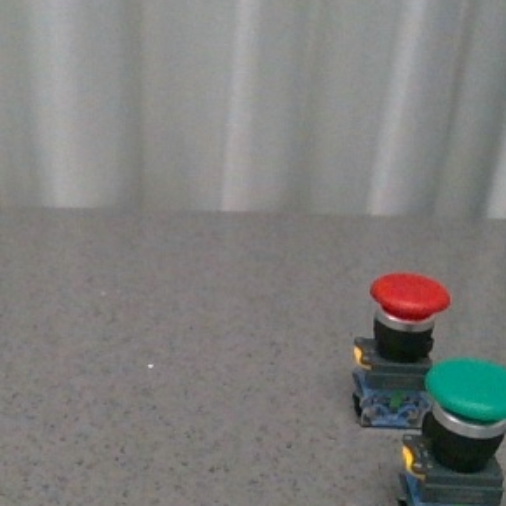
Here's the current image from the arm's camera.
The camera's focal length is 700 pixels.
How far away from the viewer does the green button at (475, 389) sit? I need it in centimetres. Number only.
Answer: 26.5
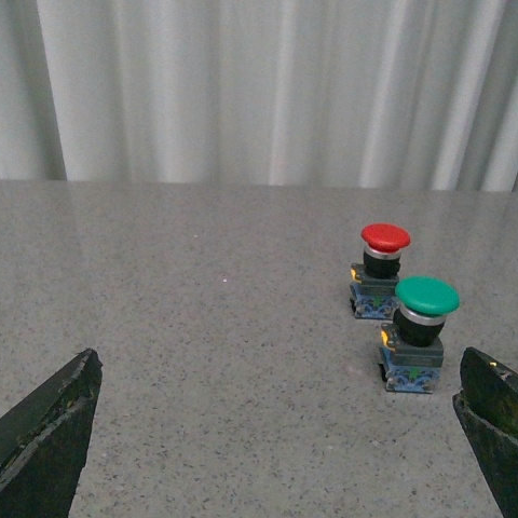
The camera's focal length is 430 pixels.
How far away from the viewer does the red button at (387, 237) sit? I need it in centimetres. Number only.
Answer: 33.5
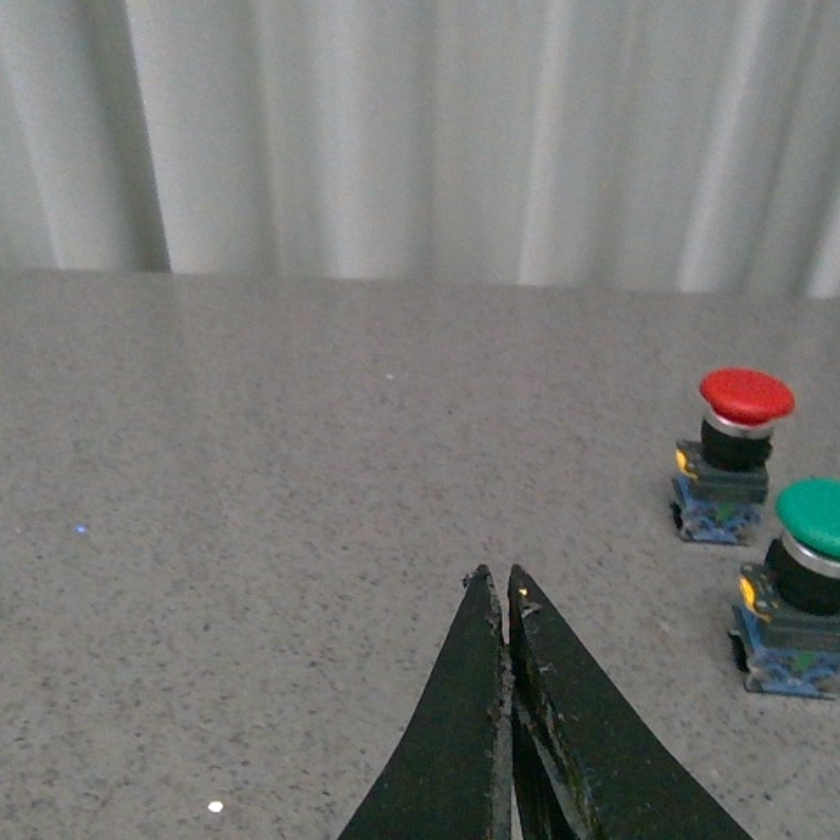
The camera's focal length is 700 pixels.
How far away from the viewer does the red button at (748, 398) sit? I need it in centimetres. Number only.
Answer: 29.1
